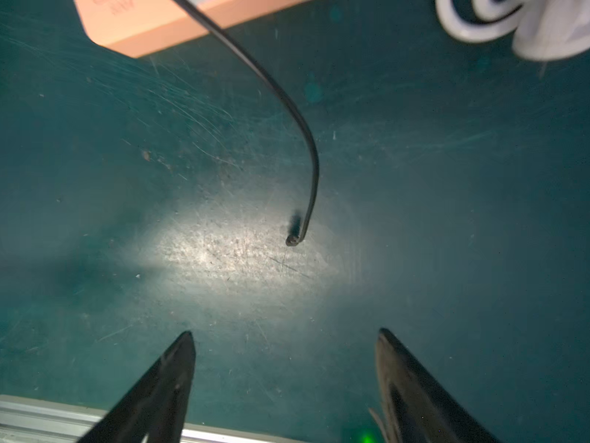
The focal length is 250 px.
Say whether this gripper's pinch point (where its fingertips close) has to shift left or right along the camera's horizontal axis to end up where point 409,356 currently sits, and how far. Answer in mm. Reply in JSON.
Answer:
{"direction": "right", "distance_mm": 44}

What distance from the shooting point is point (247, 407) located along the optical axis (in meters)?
0.276

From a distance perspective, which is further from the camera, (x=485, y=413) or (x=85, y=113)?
(x=485, y=413)

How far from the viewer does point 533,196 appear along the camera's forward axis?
0.190 meters

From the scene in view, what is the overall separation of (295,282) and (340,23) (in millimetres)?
185

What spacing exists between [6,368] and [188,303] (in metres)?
0.269

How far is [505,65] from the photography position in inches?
6.47

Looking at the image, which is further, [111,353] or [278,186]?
[111,353]

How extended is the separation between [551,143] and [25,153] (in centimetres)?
41.1

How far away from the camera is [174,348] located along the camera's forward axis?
0.091 m

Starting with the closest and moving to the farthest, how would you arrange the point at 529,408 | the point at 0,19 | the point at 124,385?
1. the point at 0,19
2. the point at 529,408
3. the point at 124,385

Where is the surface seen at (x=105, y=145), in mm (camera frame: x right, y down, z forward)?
(-159, -59, 194)

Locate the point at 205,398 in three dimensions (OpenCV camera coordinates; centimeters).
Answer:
(-10.0, 18.2, 27.7)

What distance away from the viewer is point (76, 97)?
0.183m

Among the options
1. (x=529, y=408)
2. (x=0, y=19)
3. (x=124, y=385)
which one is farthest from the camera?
(x=124, y=385)

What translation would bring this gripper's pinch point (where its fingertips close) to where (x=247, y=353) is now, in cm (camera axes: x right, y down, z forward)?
(-4.3, 7.6, 15.5)

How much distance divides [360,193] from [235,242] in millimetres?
111

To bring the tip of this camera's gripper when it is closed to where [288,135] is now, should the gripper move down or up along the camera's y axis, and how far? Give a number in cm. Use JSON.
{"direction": "up", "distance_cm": 10.7}

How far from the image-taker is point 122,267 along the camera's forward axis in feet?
0.756

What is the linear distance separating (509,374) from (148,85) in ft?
1.246

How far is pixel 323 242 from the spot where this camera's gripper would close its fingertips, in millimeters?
120

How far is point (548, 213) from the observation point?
0.193 m

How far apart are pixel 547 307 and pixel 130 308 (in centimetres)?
37.1

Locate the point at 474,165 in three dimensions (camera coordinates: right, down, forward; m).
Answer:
(0.128, -0.038, 0.185)

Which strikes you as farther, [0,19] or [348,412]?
[348,412]

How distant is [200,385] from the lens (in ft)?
0.890

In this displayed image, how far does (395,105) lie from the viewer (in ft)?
0.573
